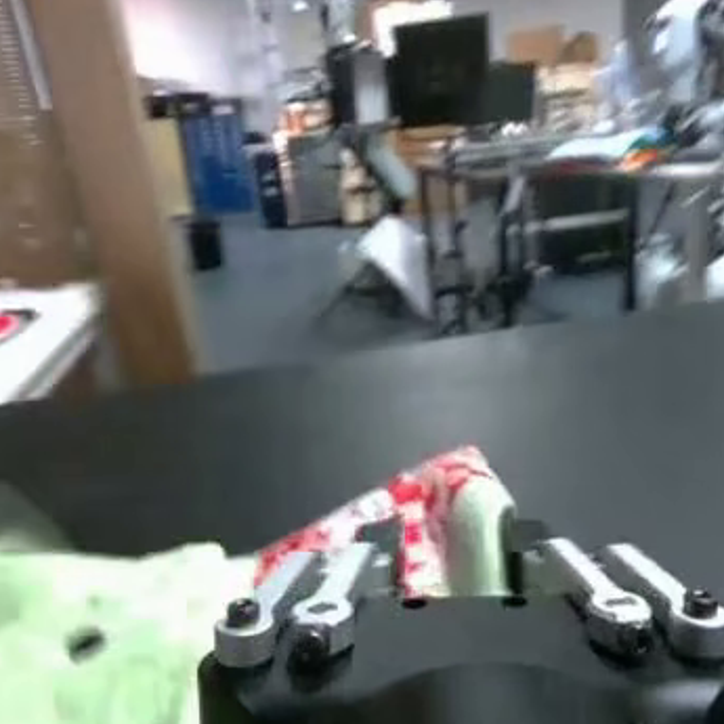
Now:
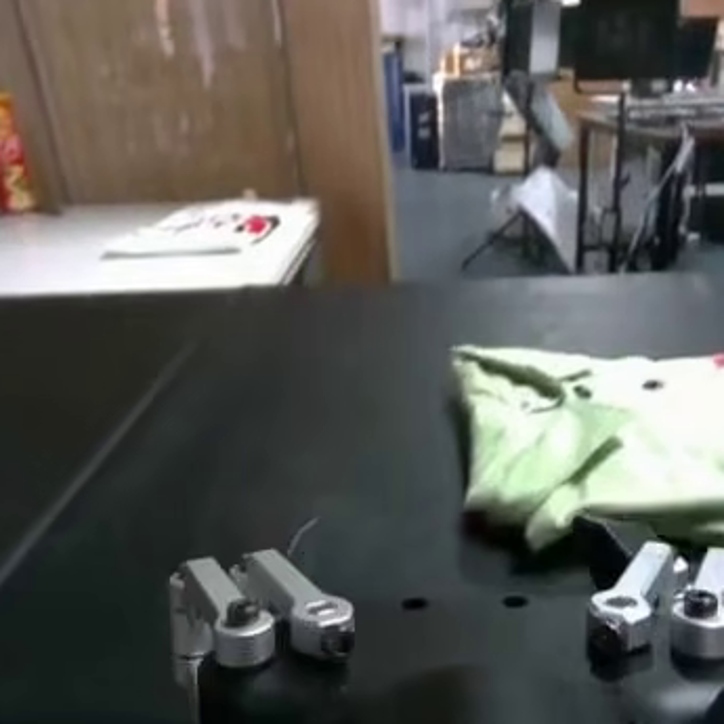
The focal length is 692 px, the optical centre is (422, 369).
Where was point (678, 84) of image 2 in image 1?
[508, 127]
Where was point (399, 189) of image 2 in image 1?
[247, 252]
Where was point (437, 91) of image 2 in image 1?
[279, 149]
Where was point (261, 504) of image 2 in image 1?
out of view
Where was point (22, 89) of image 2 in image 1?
out of view
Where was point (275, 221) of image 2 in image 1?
[30, 315]
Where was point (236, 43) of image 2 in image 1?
out of view
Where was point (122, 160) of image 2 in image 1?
out of view
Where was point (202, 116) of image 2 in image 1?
out of view
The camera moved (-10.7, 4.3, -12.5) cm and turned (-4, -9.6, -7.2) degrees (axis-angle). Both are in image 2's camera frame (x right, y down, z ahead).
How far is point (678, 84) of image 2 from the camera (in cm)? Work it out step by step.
Same point in image 1: (508, 127)
Lens distortion: small
Corrected for the turn = (508, 127) rotated by (4, 9.6, 7.2) degrees = (669, 82)
Disparity in x = 669 - 678 = -9 px, too small to triangulate
Depth ≈ 389.6 cm
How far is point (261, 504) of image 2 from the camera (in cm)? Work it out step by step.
Same point in image 1: out of view, so can't triangulate
Depth ≈ 40.7 cm
